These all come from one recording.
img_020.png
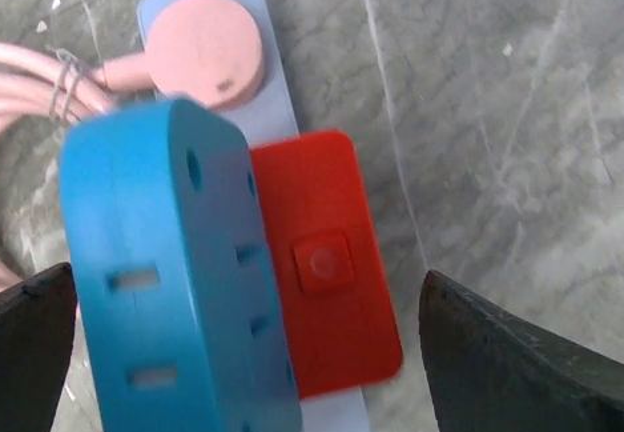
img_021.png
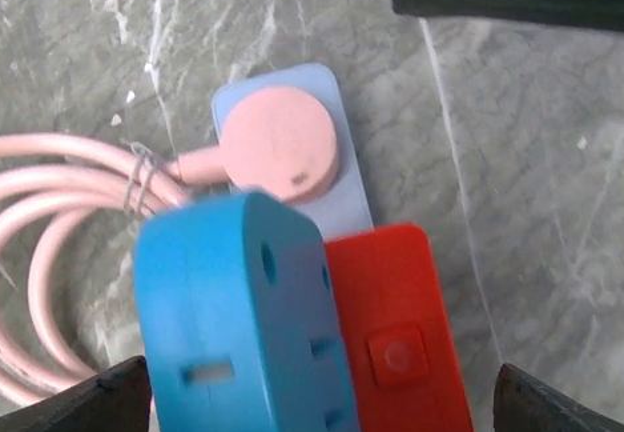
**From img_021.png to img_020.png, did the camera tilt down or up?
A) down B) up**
A

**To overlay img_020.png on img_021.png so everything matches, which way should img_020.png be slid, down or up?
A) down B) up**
A

